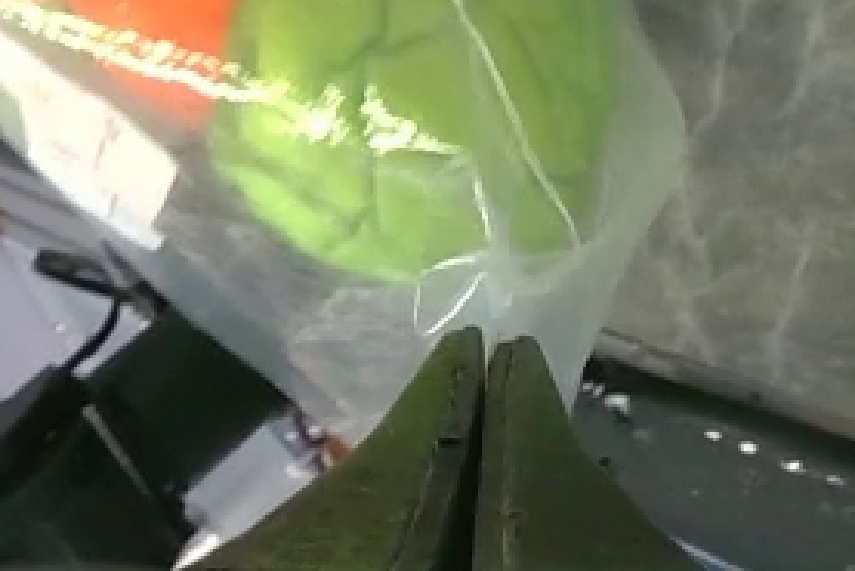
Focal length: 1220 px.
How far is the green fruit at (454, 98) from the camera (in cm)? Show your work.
Actual size ≈ 6.5 cm
Endpoints: (228, 55), (607, 128)
Apparent size = sqrt((607 - 228)^2 + (128 - 55)^2) = 386 px
Distance = focal length * actual size / apparent size = 1220 * 6.5 / 386 = 20.5 cm
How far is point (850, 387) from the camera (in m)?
0.275
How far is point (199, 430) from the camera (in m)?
0.468
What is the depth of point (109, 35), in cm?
19.5
